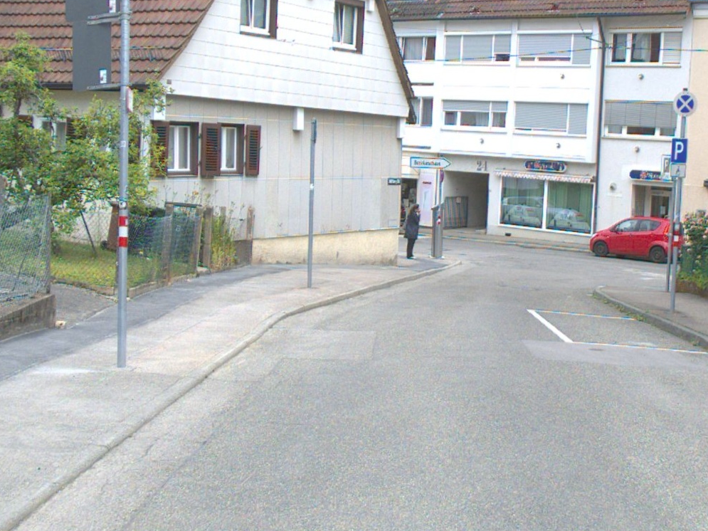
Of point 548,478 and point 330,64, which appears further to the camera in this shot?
point 330,64

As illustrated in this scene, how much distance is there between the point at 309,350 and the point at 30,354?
353 cm

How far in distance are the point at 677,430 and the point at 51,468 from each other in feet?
15.5

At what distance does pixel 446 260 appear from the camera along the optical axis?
37.6 metres

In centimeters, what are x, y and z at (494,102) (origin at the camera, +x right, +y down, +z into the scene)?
(615, -678, 5004)

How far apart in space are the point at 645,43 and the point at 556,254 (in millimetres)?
9577

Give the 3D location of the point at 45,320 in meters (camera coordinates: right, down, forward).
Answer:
(-3.35, 0.57, 12.59)

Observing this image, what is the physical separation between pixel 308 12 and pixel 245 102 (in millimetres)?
2932

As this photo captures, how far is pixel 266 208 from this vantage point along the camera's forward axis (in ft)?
84.4

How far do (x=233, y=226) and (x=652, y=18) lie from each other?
87.0ft

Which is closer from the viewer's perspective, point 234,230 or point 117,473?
point 117,473

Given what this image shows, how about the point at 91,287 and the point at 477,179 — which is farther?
the point at 477,179

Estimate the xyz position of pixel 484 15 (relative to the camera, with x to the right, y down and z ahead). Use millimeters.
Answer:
(5749, -10439, 49905)

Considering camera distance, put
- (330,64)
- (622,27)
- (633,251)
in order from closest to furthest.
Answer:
1. (330,64)
2. (633,251)
3. (622,27)

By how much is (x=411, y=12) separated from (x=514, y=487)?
157 feet

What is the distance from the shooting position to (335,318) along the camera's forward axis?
682 inches

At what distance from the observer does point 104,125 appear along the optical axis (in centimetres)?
1941

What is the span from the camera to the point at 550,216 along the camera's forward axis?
49.1 m

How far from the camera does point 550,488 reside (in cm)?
664

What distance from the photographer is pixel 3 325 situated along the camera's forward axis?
11295mm

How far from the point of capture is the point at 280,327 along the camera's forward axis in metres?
15.8

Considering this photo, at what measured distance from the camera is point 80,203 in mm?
19702

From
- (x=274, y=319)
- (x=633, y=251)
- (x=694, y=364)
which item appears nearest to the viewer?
(x=694, y=364)
